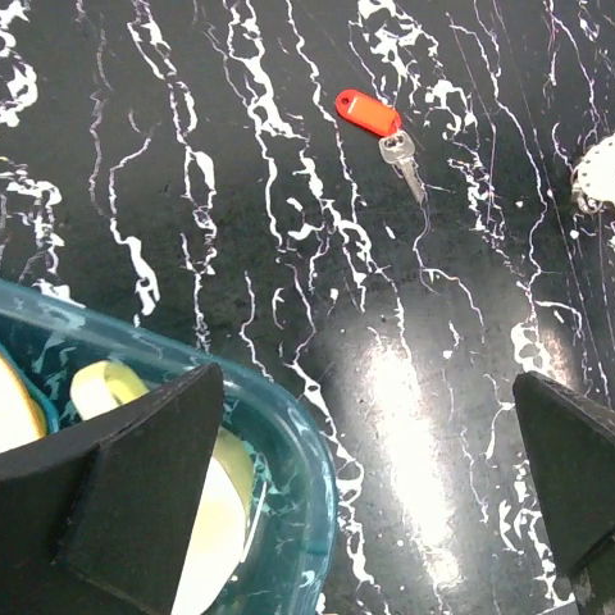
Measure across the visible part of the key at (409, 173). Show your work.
Real size: about 5.2 cm
Endpoints: (391, 136), (423, 200)
Size in the image = sqrt((423 - 391)^2 + (200 - 136)^2) = 72 px
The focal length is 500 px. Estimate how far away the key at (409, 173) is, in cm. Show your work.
Depth = focal length * real size / size in the image = 500 * 5.2 / 72 = 36.1 cm
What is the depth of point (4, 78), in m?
0.32
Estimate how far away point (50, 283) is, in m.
0.32
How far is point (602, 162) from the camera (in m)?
0.36
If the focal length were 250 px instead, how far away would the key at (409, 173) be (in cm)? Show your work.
Depth = focal length * real size / size in the image = 250 * 5.2 / 72 = 18.1 cm
